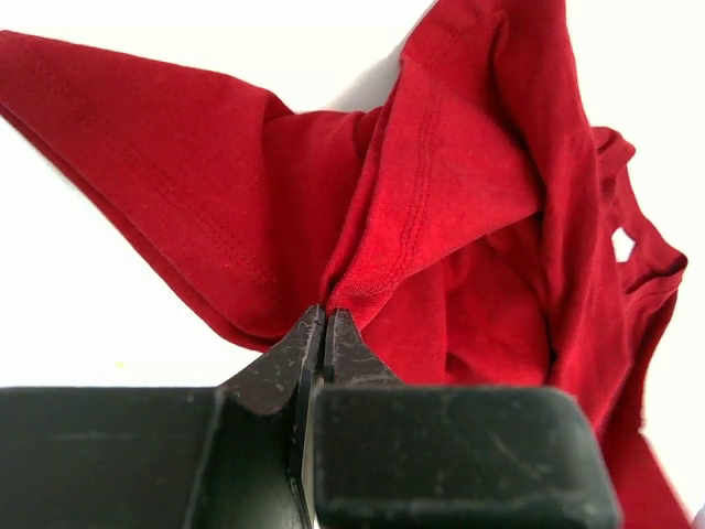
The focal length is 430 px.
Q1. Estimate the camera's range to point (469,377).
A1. 28.0 cm

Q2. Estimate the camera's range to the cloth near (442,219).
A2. 19.2 cm

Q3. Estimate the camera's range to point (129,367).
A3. 22.6 cm

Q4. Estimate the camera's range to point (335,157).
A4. 19.8 cm

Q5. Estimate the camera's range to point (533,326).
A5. 28.7 cm

